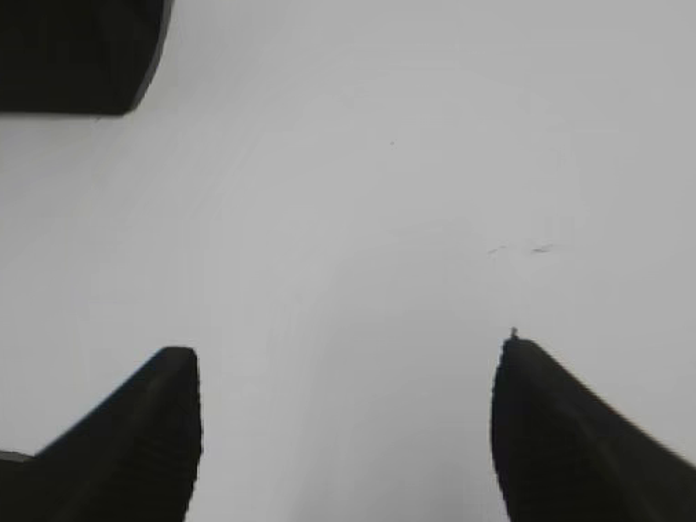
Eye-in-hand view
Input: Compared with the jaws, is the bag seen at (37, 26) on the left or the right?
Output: Left
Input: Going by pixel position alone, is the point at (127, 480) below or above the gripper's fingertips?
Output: Below
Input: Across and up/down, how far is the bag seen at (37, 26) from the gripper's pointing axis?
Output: 7.1 in to the left and 1.2 in up
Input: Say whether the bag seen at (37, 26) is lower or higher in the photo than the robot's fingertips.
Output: Higher
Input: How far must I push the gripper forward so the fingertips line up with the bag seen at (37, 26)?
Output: 13.2 in
